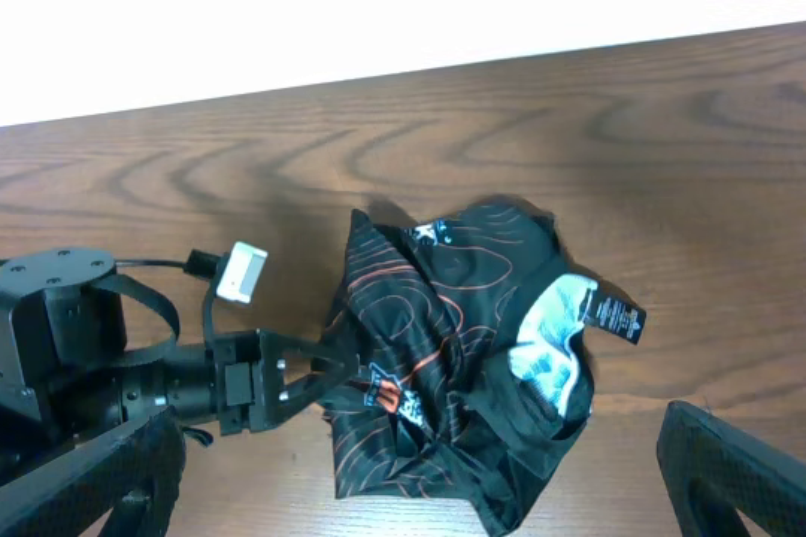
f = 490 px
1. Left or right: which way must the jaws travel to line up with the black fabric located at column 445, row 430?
right
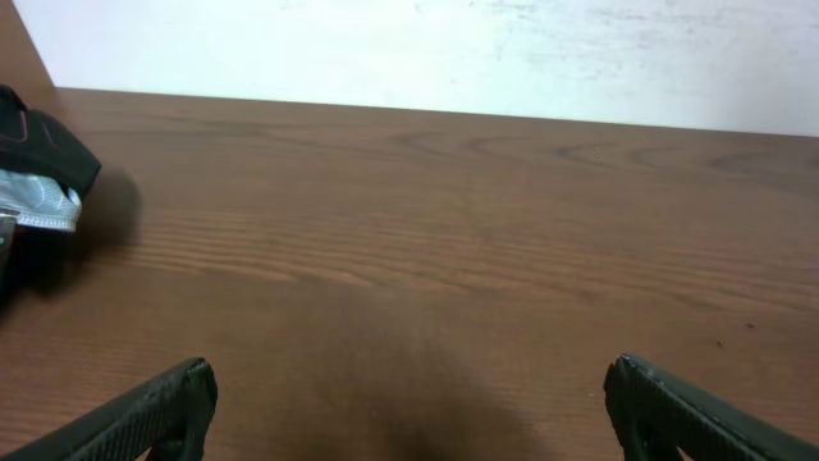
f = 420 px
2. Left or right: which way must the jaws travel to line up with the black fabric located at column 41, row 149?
left
